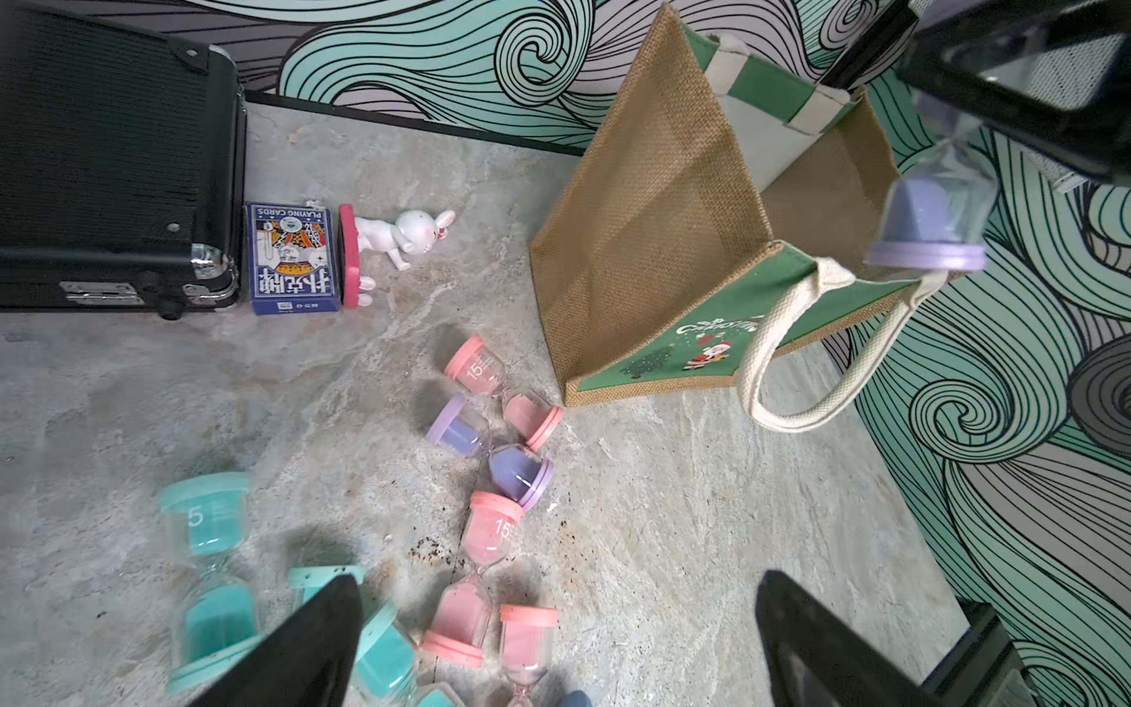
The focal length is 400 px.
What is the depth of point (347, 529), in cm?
28.2
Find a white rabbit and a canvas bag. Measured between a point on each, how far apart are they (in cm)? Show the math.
White rabbit: pixel (414, 234), depth ≈ 35.8 cm
Canvas bag: pixel (693, 273), depth ≈ 25.5 cm
Gap in the image plane ≈ 22.3 cm
Depth gap = 35.8 - 25.5 = 10.3 cm
Total distance = √(gap in the image plane² + depth gap²) = √(22.3² + 10.3²) = 24.6 cm
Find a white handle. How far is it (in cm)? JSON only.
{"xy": [830, 278], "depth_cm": 22.5}
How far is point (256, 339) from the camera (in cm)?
30.5
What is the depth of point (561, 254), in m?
0.387
